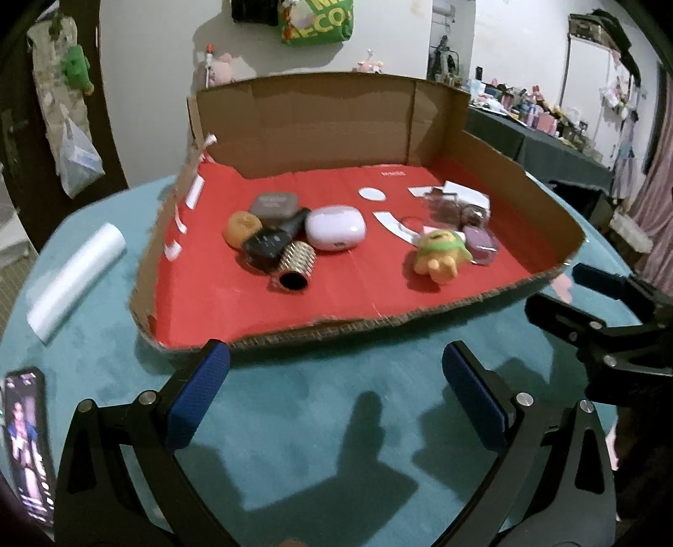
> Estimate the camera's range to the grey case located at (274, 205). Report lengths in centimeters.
about 24.7 centimetres
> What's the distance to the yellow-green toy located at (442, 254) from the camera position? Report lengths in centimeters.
about 18.5 centimetres
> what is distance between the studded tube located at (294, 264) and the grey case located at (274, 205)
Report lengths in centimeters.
about 9.3 centimetres
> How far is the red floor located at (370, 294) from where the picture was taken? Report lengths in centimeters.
about 19.4 centimetres
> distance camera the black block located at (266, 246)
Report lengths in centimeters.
about 20.1 centimetres
